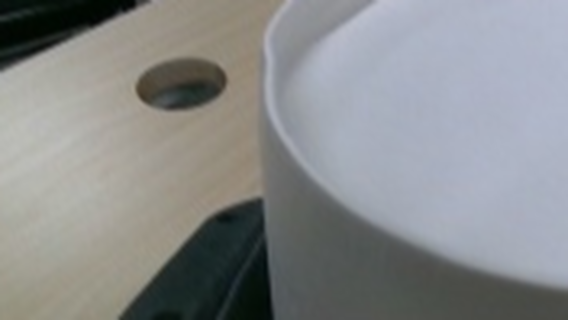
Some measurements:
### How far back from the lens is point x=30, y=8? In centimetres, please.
97.9 cm.

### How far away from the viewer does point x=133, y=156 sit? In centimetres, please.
37.6 cm.

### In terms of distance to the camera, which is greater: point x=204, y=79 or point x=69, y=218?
Point x=204, y=79.

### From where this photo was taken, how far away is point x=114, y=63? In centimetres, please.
43.9 cm.

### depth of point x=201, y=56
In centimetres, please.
43.8 cm.

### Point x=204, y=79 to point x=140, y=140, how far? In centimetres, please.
6.2 cm.

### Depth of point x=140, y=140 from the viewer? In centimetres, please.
38.5 cm.

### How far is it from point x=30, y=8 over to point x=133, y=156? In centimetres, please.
67.5 cm.

